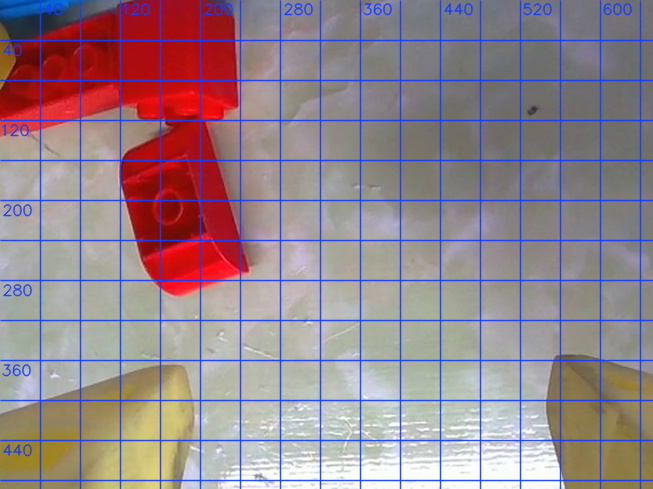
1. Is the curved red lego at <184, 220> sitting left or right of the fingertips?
Left, that's it.
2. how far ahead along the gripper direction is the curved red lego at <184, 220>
About 107 millimeters.
